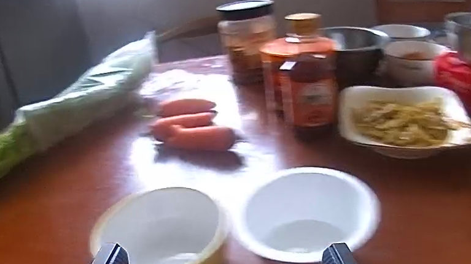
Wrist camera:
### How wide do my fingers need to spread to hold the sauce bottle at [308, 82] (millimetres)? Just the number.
67

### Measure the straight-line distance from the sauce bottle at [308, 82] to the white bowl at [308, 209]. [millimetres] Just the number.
166

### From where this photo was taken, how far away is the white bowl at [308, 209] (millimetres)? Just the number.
329

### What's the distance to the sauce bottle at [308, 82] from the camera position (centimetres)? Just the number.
42.8

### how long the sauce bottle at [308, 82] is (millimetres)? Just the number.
103

